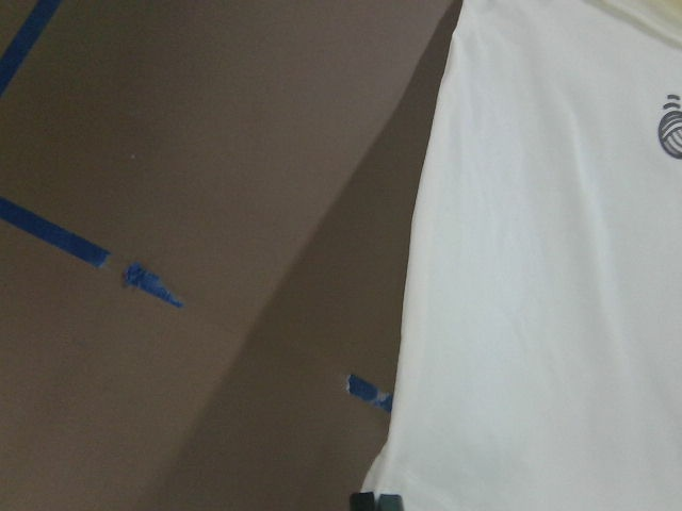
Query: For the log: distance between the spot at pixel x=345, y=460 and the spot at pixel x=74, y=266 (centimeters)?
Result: I'd say 18.1 centimeters.
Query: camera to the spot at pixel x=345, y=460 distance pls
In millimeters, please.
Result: Its depth is about 278 millimeters.
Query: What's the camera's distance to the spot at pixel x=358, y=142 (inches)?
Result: Close to 11.2 inches.
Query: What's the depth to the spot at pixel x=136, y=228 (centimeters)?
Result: About 26.6 centimeters from the camera.
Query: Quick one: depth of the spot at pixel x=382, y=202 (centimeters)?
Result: That's 28.5 centimeters.
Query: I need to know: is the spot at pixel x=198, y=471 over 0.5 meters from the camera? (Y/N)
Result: N
